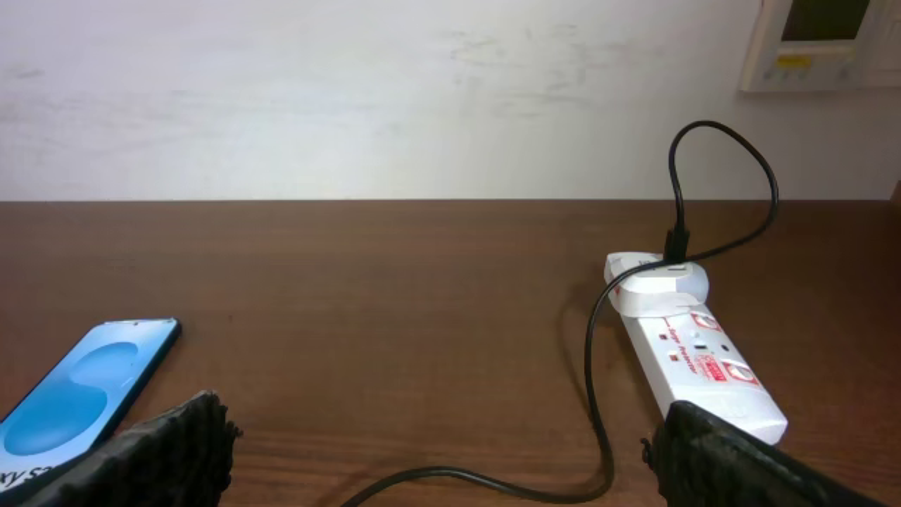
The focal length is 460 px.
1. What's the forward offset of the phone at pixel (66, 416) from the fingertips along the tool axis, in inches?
6.1 in
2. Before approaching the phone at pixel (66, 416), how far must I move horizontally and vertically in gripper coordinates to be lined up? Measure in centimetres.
Left by 25.4 cm, down by 15.3 cm
